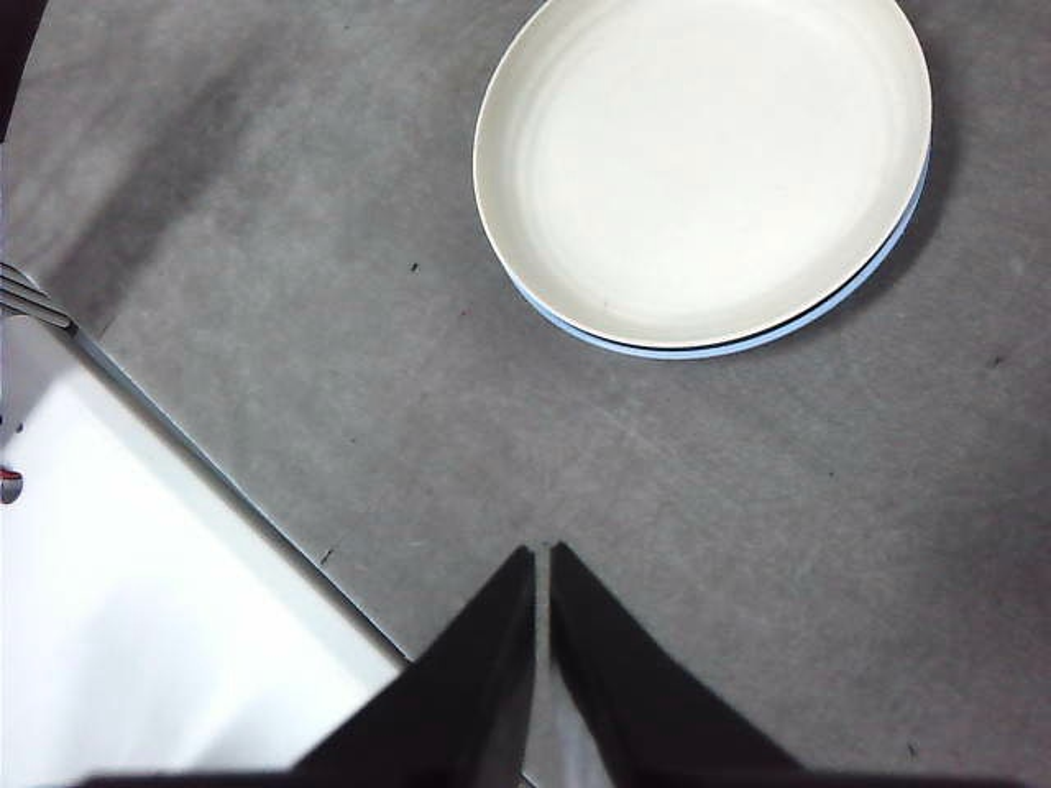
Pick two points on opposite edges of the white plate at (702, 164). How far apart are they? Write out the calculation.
Physical size ≈ 19.8 cm
Opposite edges: (473, 179), (925, 179)
Apparent size = 925 − 473 = 452 px
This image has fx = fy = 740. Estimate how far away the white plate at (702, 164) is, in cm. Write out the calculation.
Depth = focal length × physical size / apparent size = 740 × 19.8 / 452 = 32.4 cm
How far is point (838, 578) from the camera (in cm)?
29.6
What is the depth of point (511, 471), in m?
0.35
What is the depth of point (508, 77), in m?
0.37
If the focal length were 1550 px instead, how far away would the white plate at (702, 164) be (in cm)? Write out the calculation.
Depth = focal length × physical size / apparent size = 1550 × 19.8 / 452 = 67.9 cm
